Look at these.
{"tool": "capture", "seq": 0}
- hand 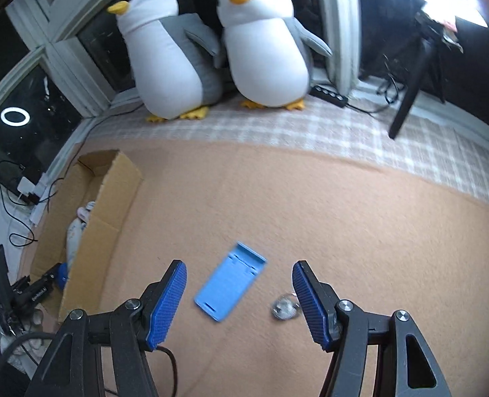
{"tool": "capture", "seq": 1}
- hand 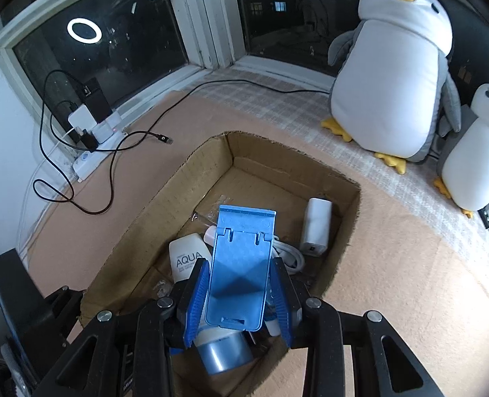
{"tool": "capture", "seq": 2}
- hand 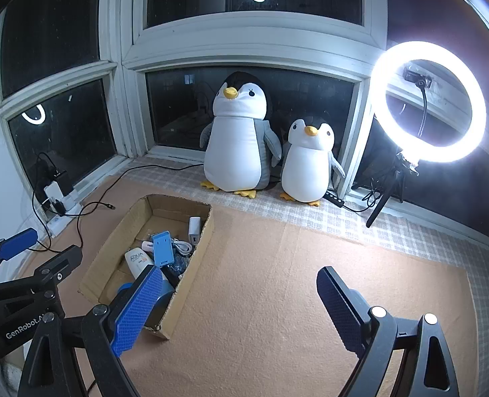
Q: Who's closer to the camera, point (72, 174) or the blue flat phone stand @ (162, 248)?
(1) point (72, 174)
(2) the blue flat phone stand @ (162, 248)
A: 2
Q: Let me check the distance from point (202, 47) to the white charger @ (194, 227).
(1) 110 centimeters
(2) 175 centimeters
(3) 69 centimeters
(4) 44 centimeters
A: 4
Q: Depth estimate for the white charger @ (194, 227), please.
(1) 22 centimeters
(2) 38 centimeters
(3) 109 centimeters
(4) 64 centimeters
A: 2
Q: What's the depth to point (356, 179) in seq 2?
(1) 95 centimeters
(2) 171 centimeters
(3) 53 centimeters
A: 3
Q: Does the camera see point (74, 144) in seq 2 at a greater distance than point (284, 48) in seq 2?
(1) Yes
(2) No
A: 1
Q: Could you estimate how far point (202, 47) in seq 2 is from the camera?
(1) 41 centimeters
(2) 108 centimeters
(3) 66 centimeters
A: 1
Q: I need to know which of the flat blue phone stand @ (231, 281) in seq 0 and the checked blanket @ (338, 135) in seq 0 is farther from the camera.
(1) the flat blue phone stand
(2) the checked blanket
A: 2
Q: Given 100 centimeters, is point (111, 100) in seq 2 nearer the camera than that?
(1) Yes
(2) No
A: 1
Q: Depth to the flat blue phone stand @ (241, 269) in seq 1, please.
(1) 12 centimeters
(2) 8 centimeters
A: 1
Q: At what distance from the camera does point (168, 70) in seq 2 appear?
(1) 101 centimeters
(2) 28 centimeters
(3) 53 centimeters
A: 3
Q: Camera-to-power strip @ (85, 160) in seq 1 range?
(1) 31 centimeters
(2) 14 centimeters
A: 1
